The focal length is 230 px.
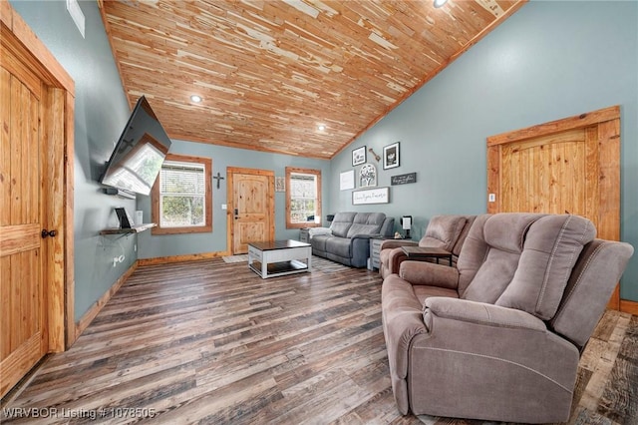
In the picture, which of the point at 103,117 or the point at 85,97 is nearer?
the point at 85,97

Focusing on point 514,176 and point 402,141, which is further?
point 402,141

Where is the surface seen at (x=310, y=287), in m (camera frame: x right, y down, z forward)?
(-0.11, 0.99, 3.01)

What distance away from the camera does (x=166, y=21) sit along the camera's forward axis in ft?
8.39

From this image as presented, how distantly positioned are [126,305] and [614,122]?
5.29m

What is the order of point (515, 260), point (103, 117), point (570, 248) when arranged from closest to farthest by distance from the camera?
point (570, 248)
point (515, 260)
point (103, 117)

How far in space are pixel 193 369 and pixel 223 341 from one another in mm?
320

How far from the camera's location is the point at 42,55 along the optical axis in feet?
4.51

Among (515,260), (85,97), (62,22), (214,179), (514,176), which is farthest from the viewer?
(214,179)

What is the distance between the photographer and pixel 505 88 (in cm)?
297

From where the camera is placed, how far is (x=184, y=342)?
5.83 ft

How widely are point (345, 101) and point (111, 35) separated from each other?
3294 millimetres

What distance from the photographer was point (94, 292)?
7.07ft

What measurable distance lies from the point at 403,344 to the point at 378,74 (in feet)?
12.5

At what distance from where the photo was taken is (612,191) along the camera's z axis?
7.38 feet

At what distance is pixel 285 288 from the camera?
9.73ft

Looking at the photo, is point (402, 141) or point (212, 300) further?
point (402, 141)

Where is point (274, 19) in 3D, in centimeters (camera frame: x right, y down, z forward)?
(-51, -222, 263)

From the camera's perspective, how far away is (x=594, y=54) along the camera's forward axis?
2.32 m

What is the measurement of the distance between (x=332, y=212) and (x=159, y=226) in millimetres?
3951

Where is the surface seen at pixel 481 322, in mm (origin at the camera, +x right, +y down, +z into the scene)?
(734, 496, 1027)

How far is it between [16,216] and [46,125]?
0.71m

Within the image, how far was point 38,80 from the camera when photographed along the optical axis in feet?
5.01
